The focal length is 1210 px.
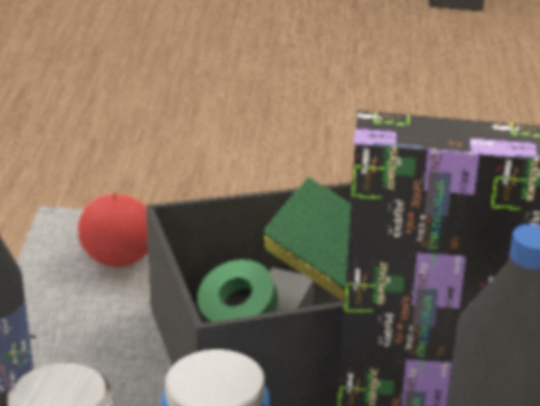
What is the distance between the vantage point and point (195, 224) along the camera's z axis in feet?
3.936

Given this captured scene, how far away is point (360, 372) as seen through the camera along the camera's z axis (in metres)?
1.001

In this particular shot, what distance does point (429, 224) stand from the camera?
0.922 metres

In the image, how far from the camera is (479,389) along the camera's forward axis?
81.7 centimetres

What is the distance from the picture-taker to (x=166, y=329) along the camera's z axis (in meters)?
1.167

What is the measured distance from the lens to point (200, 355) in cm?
95.0

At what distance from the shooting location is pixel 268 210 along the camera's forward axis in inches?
47.82

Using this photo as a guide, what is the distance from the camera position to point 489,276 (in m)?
0.941
